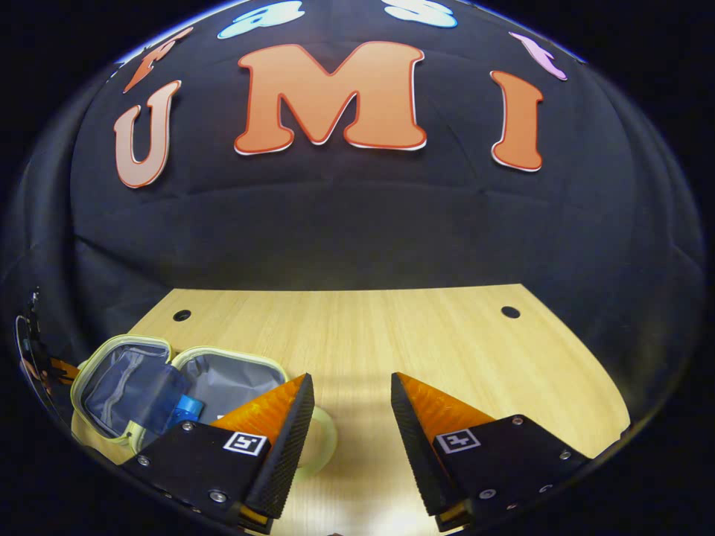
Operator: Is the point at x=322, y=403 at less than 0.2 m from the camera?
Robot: No.
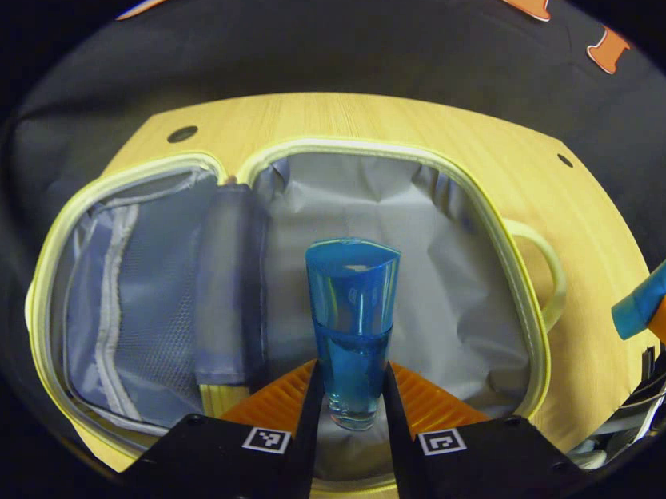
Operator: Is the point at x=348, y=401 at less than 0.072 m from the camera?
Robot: No.
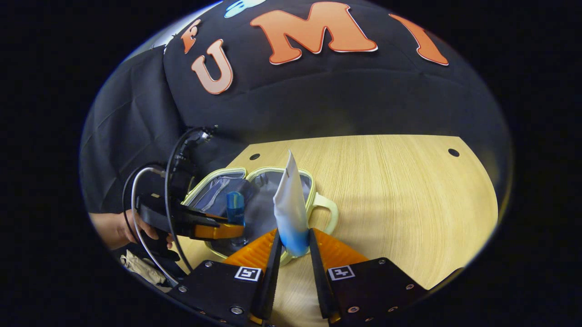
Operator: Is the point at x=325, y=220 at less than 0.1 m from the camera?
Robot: No.
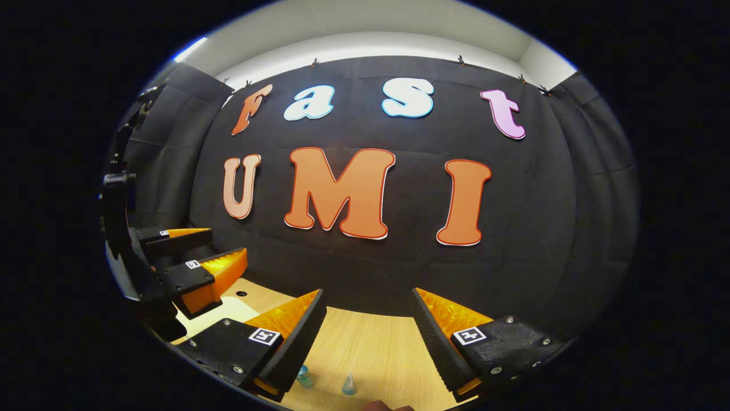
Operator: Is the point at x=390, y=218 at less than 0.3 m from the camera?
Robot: No.
